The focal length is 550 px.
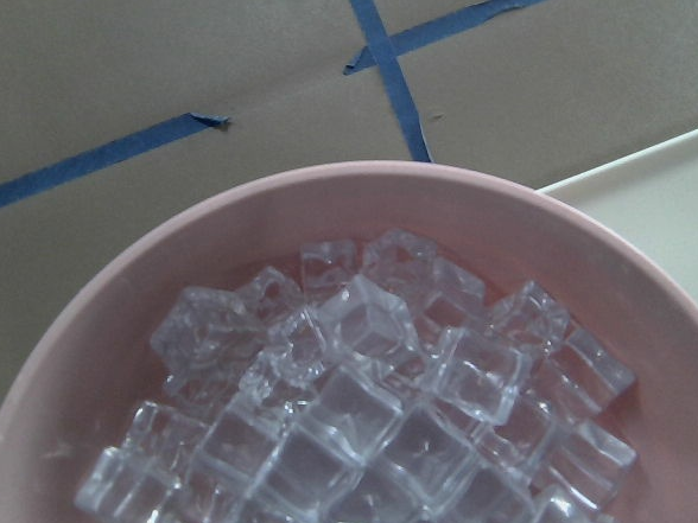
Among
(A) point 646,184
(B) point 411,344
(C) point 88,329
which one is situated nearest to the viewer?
(C) point 88,329

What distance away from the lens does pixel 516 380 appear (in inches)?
6.52

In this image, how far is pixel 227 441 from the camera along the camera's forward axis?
0.167 meters

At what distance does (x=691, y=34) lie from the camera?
24.7cm

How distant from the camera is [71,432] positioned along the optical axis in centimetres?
15.5

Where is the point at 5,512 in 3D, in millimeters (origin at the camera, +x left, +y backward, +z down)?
(87, -137, 63)

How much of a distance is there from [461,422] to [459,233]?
58 mm

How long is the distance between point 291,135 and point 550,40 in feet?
0.405

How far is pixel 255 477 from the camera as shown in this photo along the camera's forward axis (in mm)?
164

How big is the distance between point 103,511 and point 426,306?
11.6 cm

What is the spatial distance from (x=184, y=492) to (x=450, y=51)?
0.206m

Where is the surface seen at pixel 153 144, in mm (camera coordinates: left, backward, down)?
(86, -241, -52)

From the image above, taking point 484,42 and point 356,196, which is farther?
point 484,42

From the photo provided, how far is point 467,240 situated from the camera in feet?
0.550

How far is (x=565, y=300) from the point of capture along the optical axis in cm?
16.9

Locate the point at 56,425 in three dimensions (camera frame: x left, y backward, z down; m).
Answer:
(0.079, -0.148, 0.044)

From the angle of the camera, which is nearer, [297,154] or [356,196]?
[356,196]

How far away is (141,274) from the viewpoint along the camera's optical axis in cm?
14.4

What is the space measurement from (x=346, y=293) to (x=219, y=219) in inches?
1.90

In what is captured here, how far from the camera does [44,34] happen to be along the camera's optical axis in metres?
0.246

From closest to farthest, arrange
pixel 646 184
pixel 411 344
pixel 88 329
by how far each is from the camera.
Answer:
pixel 88 329 < pixel 411 344 < pixel 646 184

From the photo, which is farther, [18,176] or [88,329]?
[18,176]

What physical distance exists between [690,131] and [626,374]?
0.137m
